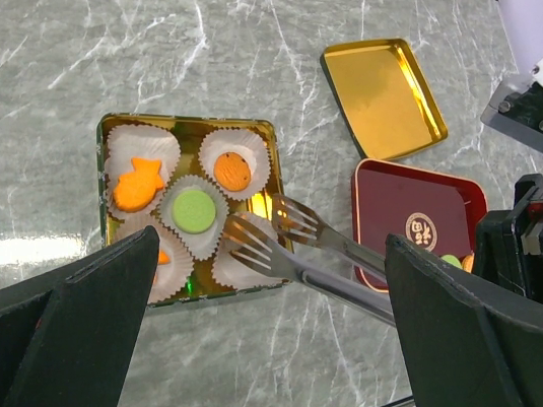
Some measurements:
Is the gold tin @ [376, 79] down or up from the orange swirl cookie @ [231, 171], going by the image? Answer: up
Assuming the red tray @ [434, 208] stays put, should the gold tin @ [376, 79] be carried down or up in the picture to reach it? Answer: down
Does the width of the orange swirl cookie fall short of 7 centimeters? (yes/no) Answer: Yes.
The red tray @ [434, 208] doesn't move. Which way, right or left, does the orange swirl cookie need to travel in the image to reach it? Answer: right
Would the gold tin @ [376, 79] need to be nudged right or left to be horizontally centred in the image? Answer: left
